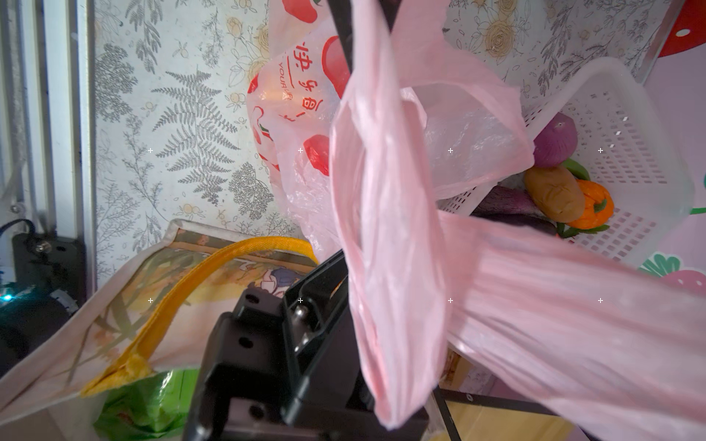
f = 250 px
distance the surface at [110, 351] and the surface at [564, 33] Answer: Approximately 0.602m.
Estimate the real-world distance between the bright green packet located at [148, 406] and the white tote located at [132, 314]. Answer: 0.095m or so.
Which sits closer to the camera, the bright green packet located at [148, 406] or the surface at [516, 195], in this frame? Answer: Closer: the bright green packet located at [148, 406]
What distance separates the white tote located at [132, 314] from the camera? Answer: The white tote located at [132, 314] sits about 0.220m away.
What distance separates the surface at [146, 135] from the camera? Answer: I'd estimate 0.308m.
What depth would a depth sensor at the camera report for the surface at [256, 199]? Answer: Approximately 0.350m.
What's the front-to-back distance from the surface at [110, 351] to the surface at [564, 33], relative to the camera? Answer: Just about 0.153m.
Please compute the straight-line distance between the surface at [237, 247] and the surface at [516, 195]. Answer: Close to 0.380m.
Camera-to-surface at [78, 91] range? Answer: Approximately 0.288m.
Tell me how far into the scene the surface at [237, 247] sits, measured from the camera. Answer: It's about 0.275m away.
